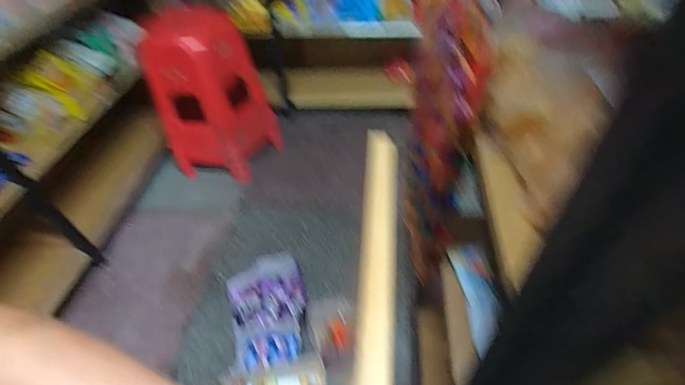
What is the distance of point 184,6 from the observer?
3.674 feet

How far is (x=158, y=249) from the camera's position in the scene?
4.779ft

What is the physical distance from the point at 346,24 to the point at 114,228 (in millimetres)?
1342

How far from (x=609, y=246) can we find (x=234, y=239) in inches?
48.05

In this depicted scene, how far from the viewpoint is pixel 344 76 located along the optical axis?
176.6 cm

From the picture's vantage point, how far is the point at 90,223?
152.3 centimetres

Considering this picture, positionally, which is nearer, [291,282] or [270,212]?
[291,282]

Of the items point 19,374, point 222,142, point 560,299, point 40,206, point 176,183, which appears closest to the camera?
point 19,374

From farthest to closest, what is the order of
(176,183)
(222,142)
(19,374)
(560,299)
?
1. (176,183)
2. (222,142)
3. (560,299)
4. (19,374)

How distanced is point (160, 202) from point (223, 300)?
0.58 metres

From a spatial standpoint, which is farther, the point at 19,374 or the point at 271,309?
the point at 271,309

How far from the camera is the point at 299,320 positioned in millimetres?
1091

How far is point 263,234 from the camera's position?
1.41m

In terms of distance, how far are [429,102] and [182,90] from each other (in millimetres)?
1100

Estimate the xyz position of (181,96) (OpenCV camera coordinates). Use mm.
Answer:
(-586, -348, 1351)

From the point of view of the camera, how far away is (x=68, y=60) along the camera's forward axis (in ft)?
4.01

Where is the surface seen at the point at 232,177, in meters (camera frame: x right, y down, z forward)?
(-0.456, -0.061, 1.544)

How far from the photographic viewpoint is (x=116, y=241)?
57.95 inches

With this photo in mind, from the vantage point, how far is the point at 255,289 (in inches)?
44.86

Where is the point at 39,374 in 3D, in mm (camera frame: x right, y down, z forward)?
(-189, 114, 232)

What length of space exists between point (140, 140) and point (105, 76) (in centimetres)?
27.5

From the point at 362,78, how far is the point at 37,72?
1.24 meters

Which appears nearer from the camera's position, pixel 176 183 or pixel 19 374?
pixel 19 374
